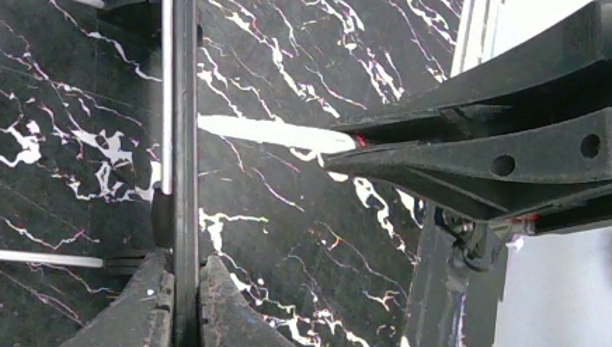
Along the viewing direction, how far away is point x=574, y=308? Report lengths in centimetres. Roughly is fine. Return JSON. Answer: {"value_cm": 74}
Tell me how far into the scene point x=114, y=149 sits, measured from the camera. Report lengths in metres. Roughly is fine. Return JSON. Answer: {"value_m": 0.34}
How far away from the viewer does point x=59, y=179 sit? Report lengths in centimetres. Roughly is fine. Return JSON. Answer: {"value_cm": 31}
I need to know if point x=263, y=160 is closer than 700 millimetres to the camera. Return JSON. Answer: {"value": true}
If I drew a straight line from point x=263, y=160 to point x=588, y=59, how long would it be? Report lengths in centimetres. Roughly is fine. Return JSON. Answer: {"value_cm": 25}
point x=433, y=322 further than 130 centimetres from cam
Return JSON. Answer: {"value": false}
